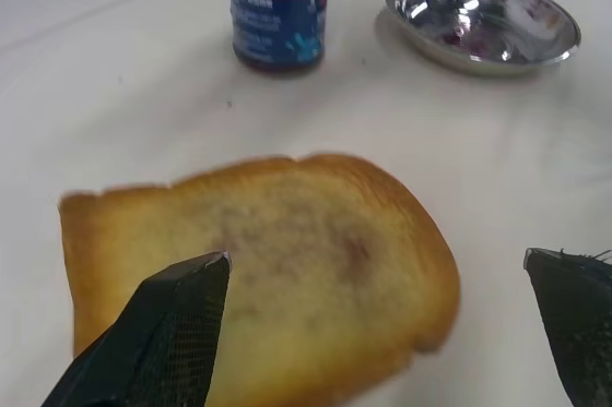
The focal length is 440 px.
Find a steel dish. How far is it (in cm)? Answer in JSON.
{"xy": [484, 18], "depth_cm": 33.8}
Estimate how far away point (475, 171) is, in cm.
23.0
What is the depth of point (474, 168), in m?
0.232
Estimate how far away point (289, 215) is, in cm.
17.5
